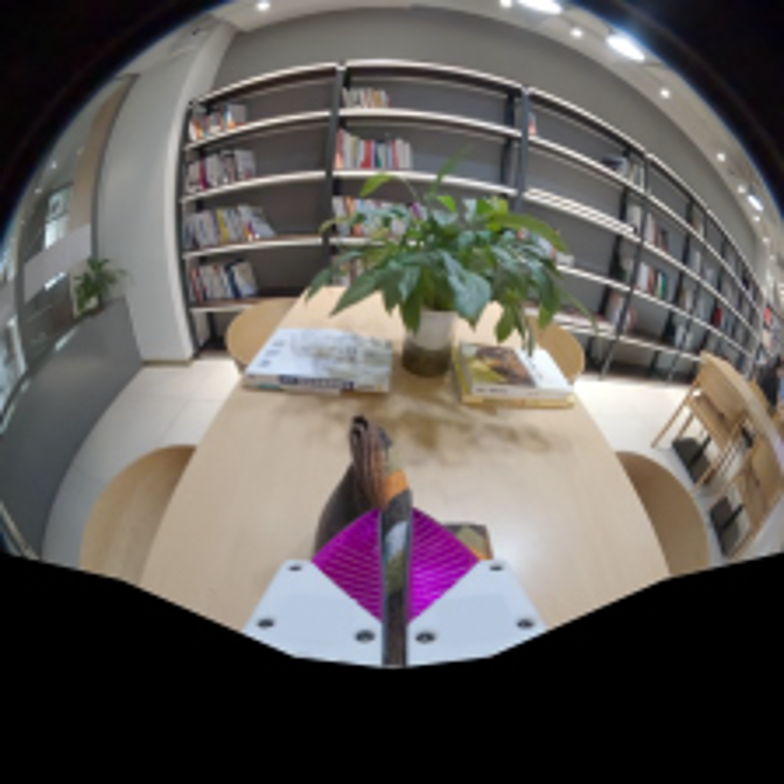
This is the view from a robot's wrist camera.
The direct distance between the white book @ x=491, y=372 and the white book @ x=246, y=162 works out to 78.0 inches.
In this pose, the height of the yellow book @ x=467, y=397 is 0.9 inches.
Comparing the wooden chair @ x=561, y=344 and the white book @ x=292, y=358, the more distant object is the wooden chair.
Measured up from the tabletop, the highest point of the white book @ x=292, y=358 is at 1.5 inches.
